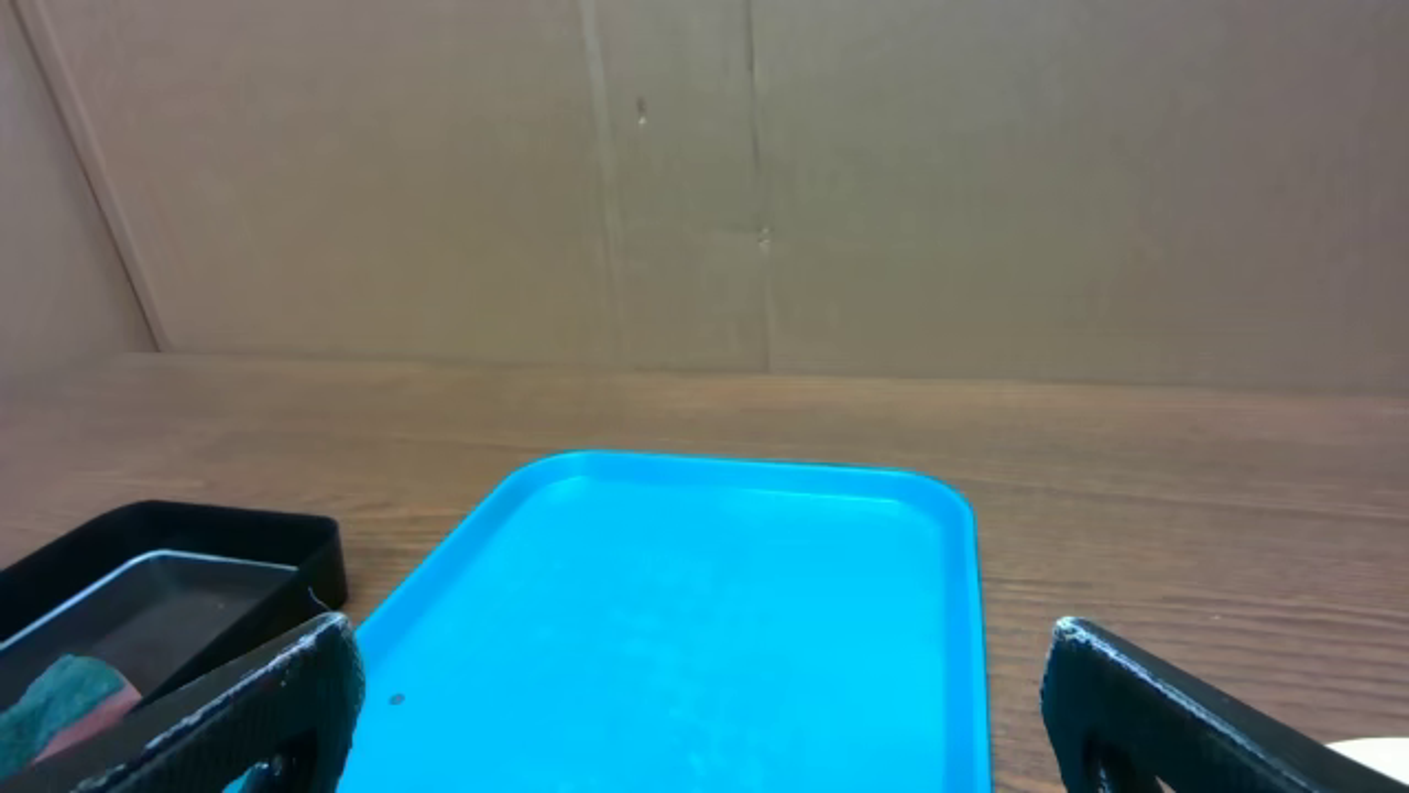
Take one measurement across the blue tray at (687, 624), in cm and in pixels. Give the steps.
Real size ~ 30.5 cm
Edges: (366, 622), (980, 622)
Size in the image = 980 - 366 = 614 px
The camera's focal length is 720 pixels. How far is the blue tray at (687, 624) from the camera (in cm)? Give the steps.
Depth = focal length * real size / size in the image = 720 * 30.5 / 614 = 35.8 cm
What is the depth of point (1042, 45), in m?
0.488
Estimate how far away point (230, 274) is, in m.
0.831
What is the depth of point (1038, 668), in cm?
31.3
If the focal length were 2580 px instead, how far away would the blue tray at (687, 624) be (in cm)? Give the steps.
Depth = focal length * real size / size in the image = 2580 * 30.5 / 614 = 128.2 cm
